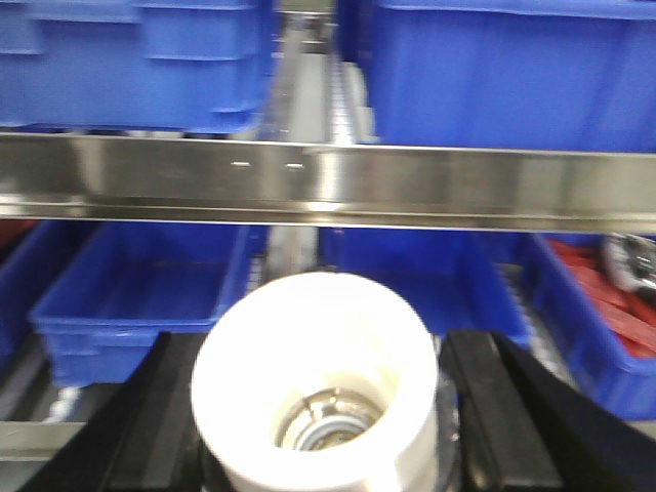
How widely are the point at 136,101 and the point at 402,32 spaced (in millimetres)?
285

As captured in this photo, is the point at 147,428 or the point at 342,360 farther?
the point at 342,360

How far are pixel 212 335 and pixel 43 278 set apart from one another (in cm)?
114.2

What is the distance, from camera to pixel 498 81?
0.521m

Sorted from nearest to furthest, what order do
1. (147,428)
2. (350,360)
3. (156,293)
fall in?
(147,428) < (350,360) < (156,293)

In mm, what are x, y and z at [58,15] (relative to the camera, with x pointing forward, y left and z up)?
(487, 251, 201)

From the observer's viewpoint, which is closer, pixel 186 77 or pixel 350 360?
pixel 350 360

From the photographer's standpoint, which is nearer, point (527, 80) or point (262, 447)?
point (262, 447)

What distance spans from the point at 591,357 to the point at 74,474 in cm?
102.7

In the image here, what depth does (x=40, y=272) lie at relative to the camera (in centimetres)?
107.7

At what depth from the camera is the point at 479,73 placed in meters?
0.524

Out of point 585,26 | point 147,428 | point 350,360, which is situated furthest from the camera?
point 585,26

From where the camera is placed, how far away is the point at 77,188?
53.6cm

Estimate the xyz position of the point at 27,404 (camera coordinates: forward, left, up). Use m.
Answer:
(0.923, 0.532, -0.313)

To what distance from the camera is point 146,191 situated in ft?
1.783

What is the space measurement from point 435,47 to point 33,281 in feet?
3.060

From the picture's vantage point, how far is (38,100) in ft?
1.772

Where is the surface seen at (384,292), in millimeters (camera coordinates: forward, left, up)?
(113, -13, -14)

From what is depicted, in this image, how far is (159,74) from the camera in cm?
53.2

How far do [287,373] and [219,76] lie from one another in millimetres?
476

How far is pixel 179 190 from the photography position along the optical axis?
542mm

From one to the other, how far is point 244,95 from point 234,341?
499 millimetres

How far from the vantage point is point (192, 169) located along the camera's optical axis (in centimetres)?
52.8
